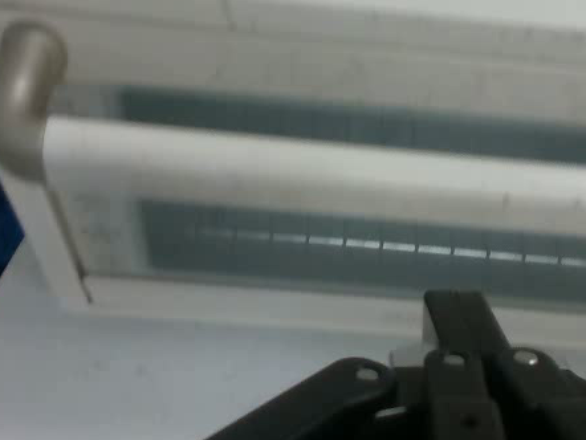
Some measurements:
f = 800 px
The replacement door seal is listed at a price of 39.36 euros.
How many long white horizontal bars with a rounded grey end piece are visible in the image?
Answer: There is one such bar visible.
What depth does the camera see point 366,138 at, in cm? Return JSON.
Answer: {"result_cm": 30.6}
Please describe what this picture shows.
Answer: The picture shows a slightly blurred, close view of a white-framed unit with a dark glass panel and a long white bar across it, with part of a black gripper at the lower right.
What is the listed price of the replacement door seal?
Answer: 39.36 euros
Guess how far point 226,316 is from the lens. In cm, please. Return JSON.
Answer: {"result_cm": 49.0}
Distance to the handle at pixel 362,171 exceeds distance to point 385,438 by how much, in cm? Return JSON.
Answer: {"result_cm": 12.3}
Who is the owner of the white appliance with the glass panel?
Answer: The photo cannot tell.
